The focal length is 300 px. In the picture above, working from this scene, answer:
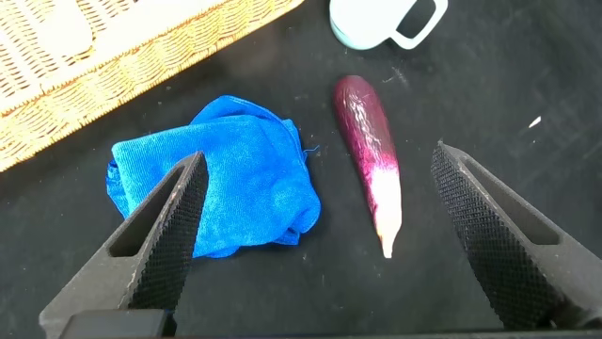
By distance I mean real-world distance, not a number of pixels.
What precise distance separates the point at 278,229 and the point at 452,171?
0.495 feet

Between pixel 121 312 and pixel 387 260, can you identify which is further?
pixel 387 260

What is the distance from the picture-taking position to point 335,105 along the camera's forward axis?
0.996ft

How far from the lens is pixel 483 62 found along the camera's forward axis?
355 millimetres

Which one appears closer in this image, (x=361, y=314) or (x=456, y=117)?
(x=361, y=314)

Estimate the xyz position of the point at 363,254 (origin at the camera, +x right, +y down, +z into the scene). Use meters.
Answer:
(0.064, 0.081, 0.282)

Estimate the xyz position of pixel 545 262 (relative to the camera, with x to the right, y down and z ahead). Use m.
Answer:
(0.058, 0.022, 0.070)

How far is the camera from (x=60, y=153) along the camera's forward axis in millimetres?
266

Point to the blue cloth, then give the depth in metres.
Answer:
[221, 174], 0.235 metres

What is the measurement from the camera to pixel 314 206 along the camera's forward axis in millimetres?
245

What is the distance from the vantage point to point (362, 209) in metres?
0.293

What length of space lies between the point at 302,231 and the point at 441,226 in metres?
0.147

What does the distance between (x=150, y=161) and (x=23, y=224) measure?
13.8cm

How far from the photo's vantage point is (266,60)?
12.40 inches

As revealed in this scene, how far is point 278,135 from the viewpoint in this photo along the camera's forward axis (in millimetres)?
269

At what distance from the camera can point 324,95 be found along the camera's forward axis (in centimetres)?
31.5

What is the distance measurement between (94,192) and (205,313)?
14.1 centimetres

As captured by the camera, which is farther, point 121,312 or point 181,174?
point 181,174
